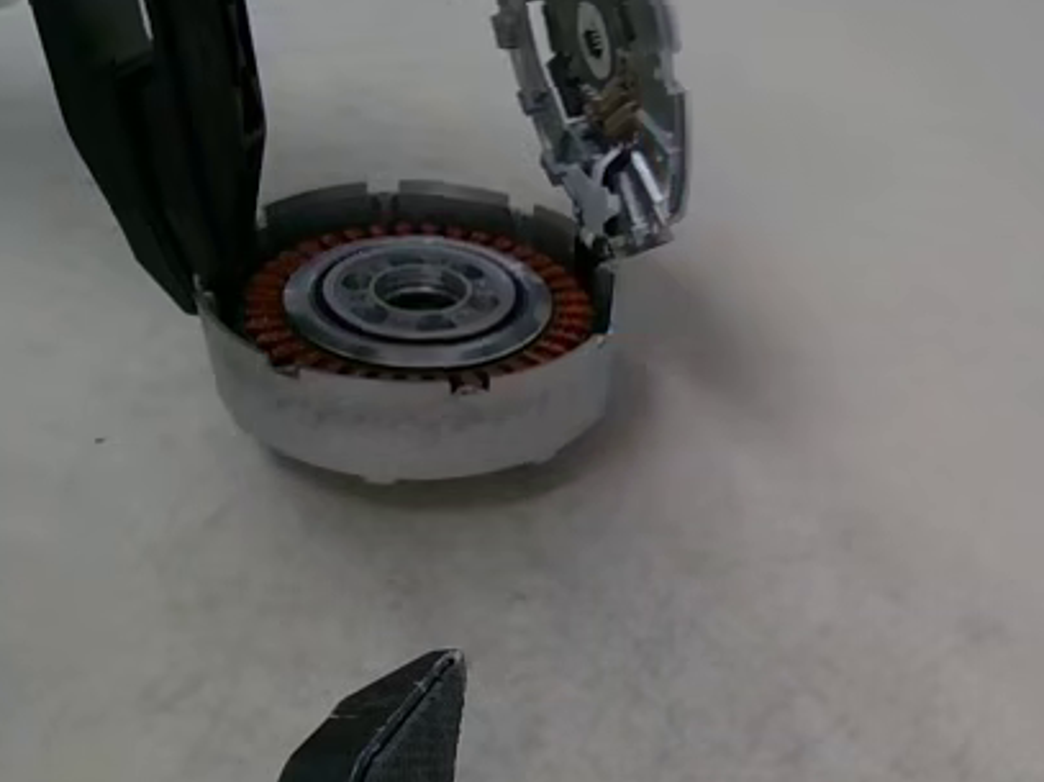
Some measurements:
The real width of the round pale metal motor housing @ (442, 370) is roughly 7.7 cm.
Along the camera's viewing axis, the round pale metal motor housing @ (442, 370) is 19.1 cm out.
